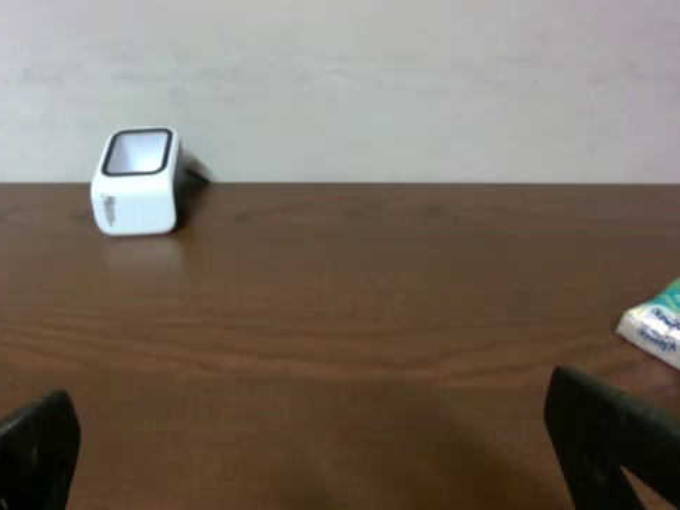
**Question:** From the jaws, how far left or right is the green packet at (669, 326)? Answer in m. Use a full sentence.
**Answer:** The lateral shift required before the jaws line up with the green packet at (669, 326) is 0.255 m right.

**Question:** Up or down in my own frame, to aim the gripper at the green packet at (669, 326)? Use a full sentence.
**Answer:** In the gripper's frame, the vertical direction toward the green packet at (669, 326) is down.

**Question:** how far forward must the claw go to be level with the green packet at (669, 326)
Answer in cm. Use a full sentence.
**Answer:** The approach-axis offset between the TCP and the green packet at (669, 326) is 19.5 cm.

